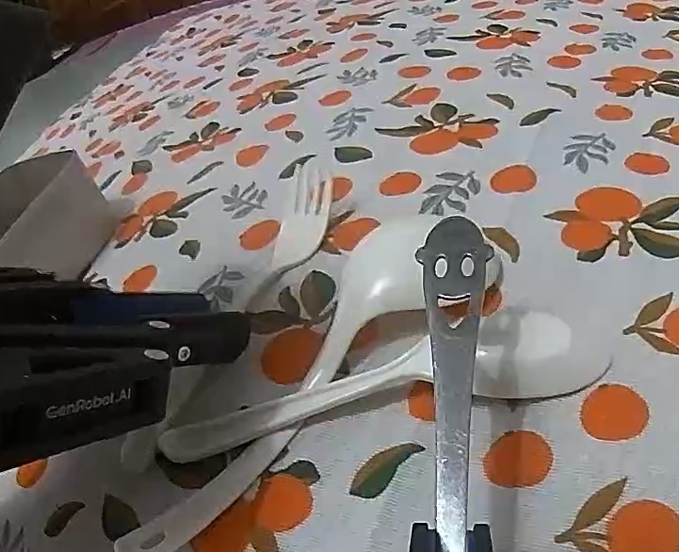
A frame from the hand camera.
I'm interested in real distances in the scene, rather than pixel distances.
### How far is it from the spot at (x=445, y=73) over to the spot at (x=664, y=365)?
About 25.1 cm

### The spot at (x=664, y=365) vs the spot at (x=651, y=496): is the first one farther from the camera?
Yes

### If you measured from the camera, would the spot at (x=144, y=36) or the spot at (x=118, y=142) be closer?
The spot at (x=118, y=142)

